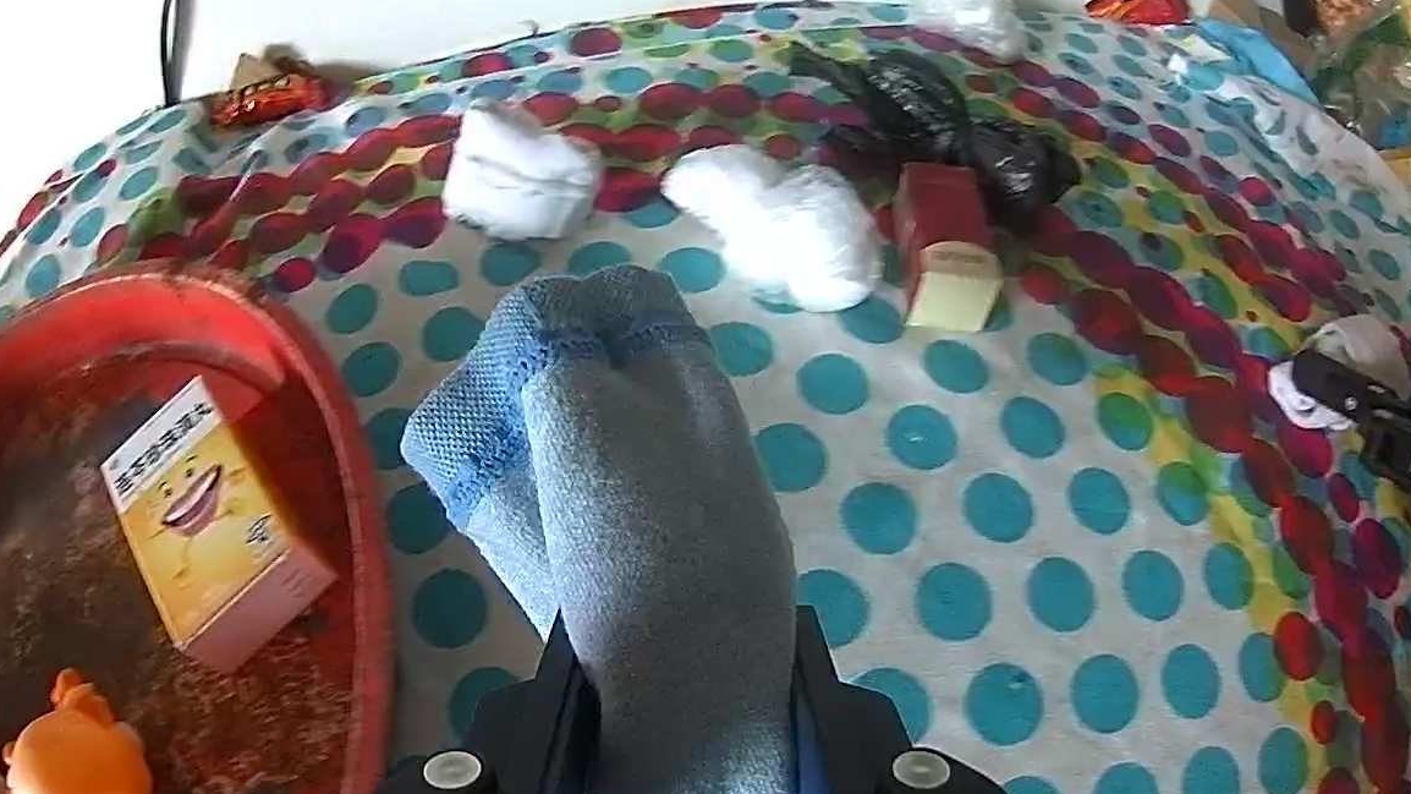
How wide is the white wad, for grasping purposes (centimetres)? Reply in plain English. The breadth of the white wad is about 4.5 centimetres.
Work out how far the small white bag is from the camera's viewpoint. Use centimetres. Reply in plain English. The estimated depth of the small white bag from the camera is 34.7 centimetres.
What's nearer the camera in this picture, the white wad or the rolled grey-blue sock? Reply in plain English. Comparing how far the white wad and the rolled grey-blue sock are from the camera, the nearer is the rolled grey-blue sock.
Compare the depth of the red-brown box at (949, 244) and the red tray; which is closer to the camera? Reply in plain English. Between the red-brown box at (949, 244) and the red tray, the one closer to the camera is the red tray.
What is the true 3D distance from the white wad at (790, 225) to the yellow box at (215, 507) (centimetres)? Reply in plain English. Going straight from the white wad to the yellow box at (215, 507) covers 20.4 centimetres.
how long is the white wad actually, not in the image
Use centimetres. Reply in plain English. Judging from the image, the white wad is about 7.8 centimetres long.
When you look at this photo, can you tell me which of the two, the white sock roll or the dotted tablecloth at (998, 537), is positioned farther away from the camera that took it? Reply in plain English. Checking the white sock roll against the dotted tablecloth, the farther from the camera turns out to be the white sock roll.
